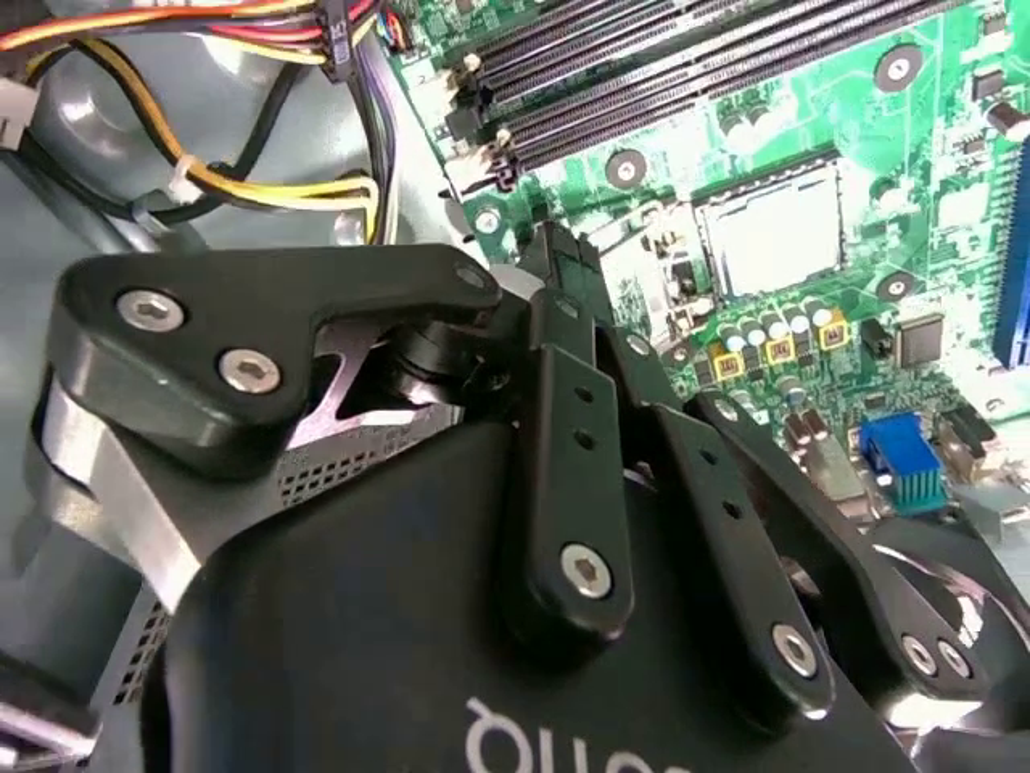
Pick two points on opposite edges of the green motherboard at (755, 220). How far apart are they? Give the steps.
True size ~ 17.2 cm
Edge pixels: (469, 220), (1013, 220)
Size in pixels = 1013 - 469 = 544 px
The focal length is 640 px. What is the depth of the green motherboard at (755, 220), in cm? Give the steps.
Distance = focal length * true size / size in pixels = 640 * 17.2 / 544 = 20.2 cm
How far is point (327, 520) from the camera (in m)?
0.07
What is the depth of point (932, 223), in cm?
20.0
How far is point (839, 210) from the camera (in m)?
0.19
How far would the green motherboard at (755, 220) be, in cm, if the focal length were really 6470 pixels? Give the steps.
Distance = focal length * true size / size in pixels = 6470 * 17.2 / 544 = 204.6 cm
